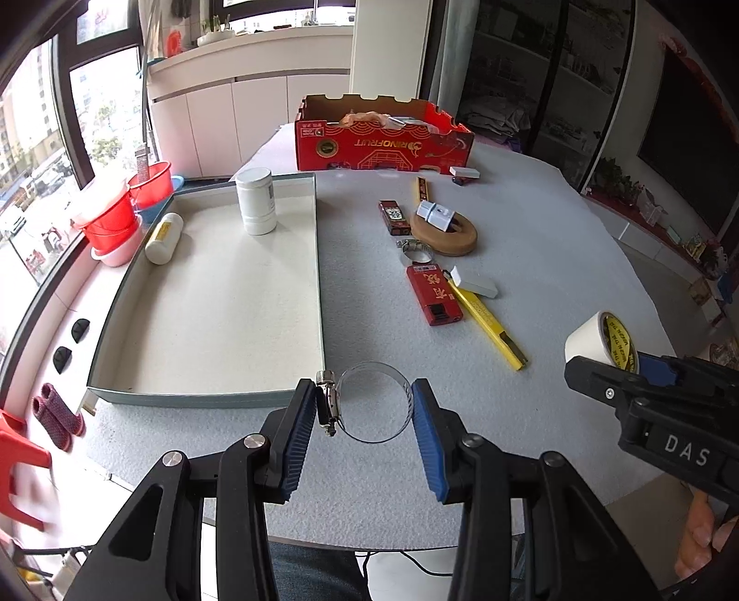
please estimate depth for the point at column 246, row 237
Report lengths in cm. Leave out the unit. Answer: 29.5
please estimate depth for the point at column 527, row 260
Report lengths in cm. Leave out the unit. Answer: 31.8
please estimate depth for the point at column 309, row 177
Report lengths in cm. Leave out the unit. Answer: 33.1
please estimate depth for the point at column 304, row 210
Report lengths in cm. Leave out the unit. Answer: 33.1
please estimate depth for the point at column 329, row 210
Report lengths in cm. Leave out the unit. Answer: 34.3
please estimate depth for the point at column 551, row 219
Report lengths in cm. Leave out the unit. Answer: 39.8
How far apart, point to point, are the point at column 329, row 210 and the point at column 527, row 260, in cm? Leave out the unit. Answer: 26.5
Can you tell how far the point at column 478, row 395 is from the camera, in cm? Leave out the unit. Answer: 21.0
